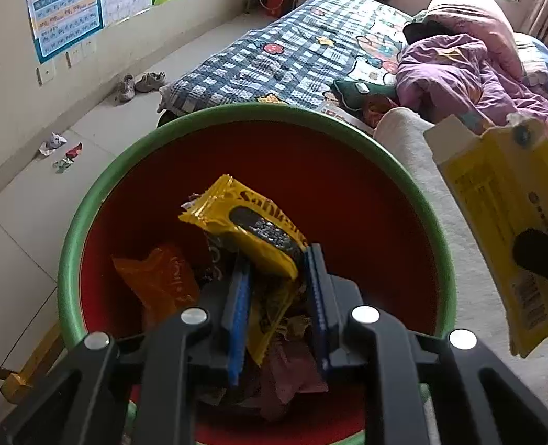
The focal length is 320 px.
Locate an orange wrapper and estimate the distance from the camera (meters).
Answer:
[158,275], 0.231 meters

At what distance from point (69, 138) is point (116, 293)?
4.743 feet

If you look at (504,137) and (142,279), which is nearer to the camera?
(504,137)

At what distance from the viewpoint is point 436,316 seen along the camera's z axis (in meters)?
0.172

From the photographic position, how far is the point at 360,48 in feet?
3.942

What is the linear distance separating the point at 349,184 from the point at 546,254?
0.533 ft

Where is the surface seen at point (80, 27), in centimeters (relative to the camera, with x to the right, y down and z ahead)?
(-89.4, -83.9, 106.5)

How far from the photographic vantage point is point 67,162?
1.199m

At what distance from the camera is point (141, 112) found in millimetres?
1432

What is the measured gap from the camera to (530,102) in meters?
1.022

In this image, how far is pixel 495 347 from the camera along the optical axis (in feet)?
0.662

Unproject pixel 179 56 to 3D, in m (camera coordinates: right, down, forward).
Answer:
(-0.609, -1.032, 1.783)

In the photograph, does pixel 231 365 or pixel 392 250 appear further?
pixel 392 250

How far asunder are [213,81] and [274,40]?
41.6 centimetres

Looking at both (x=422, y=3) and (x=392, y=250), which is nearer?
(x=392, y=250)

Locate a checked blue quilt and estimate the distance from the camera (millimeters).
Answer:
[299, 55], 1059 millimeters

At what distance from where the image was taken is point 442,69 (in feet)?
2.821

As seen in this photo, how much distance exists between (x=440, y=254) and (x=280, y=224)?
130 millimetres

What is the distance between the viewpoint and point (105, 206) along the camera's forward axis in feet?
0.611

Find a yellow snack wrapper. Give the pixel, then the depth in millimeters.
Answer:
[242, 222], 108 millimeters
